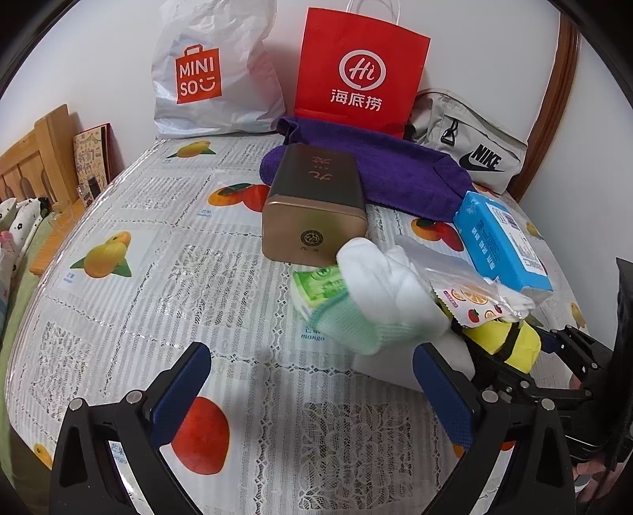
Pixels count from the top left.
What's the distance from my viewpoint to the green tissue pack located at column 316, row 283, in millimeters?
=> Approximately 170 millimeters
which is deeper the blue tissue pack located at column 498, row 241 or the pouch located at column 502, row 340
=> The blue tissue pack
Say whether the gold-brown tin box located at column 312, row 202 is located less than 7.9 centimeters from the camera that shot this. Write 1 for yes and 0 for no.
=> 0
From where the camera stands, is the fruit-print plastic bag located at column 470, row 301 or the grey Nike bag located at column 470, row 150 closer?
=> The fruit-print plastic bag
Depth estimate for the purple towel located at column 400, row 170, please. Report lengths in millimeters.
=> Approximately 371 millimeters
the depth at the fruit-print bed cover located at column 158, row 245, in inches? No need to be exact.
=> Approximately 8 inches
